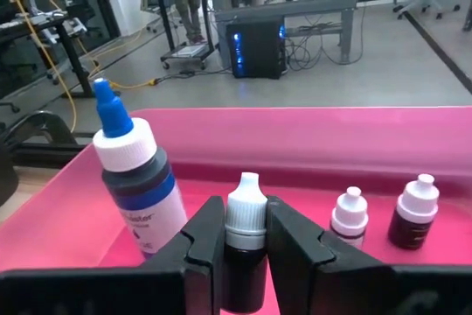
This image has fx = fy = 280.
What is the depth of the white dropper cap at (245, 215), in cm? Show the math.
Real size ≈ 2.8 cm
Edges: (244, 249), (248, 172)
Size in pixels = √((248 - 244)² + (249 - 172)²) = 77 px
Distance from the camera = focal length × real size / size in pixels = 280 × 2.8 / 77 = 10.2 cm
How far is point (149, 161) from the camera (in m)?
0.136
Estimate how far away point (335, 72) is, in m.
2.373
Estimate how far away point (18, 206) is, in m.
0.261
